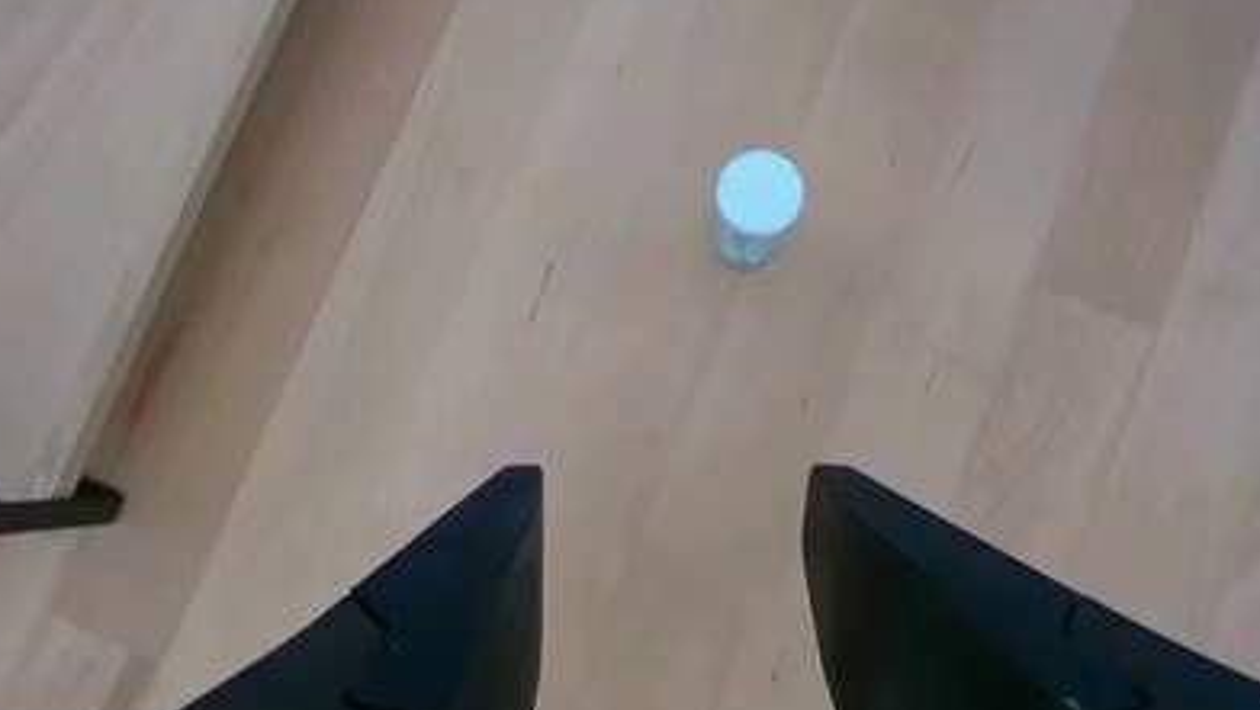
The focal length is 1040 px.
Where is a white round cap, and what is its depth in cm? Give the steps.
Pixel: (763, 187)
Opposite edges: (760, 152), (760, 236)
Span in pixels = 236 − 152 = 84 px
Real span ≈ 2.7 cm
Distance from the camera = focal length × real span / span in pixels = 1040 × 2.7 / 84 = 33.4 cm
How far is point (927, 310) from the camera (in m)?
0.373
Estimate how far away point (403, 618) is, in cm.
7.2
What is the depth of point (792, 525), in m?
0.366
